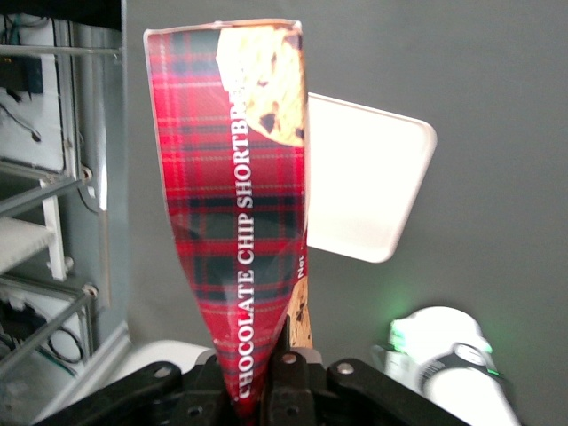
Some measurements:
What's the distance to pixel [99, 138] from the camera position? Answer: ~158 centimeters
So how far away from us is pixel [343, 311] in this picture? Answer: ~71 centimeters
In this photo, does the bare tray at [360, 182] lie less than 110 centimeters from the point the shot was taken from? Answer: yes
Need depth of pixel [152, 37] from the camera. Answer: ~8 centimeters
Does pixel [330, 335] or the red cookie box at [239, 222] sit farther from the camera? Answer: pixel [330, 335]
